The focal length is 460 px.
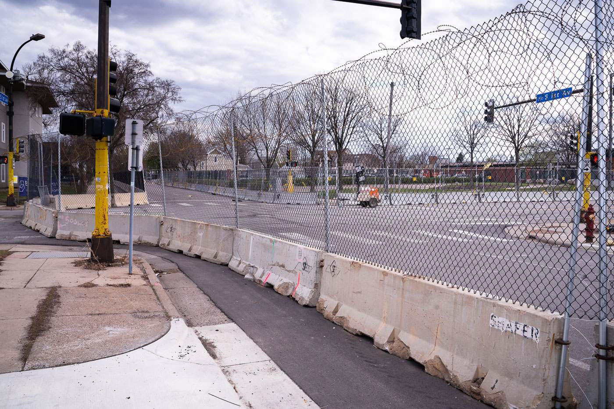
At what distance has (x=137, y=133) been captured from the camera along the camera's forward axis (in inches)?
359

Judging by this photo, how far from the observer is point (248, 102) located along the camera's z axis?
9375 millimetres

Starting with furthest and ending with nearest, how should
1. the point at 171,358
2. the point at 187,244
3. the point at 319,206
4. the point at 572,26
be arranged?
1. the point at 187,244
2. the point at 319,206
3. the point at 171,358
4. the point at 572,26

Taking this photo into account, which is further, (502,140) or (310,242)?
(310,242)

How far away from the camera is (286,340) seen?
5.66 m

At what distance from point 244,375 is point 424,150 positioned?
302 centimetres

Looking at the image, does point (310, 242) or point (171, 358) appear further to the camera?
point (310, 242)

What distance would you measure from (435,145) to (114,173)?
29.4m

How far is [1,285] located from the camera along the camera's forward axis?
7387 mm

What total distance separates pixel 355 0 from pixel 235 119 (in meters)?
3.42

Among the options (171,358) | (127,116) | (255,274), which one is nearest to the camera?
(171,358)

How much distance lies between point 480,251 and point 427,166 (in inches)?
326

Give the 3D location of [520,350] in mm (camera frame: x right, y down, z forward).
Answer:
(1783, 1220, 3857)

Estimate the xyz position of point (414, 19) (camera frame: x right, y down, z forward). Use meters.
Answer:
(2.35, -4.05, 10.12)

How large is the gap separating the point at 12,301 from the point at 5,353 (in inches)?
83.5

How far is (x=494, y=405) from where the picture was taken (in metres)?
3.95

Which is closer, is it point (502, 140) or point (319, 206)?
point (502, 140)

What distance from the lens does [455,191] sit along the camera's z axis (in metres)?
5.01

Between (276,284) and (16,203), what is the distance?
28.6 m

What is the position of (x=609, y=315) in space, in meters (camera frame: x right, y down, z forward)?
(3.52, 1.30, 5.37)

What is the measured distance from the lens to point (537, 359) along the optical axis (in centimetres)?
372

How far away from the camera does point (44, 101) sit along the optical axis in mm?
39969

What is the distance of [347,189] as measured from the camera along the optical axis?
22.0ft
